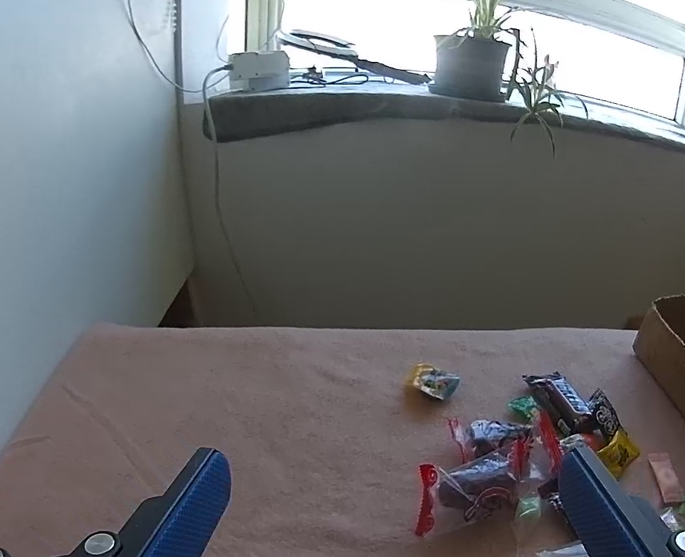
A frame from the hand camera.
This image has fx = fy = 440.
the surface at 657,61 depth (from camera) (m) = 1.225
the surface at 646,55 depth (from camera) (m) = 1.221
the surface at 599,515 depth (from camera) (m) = 0.072
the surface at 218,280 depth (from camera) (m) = 0.857
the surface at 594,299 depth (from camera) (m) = 0.853
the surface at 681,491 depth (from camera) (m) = 0.227
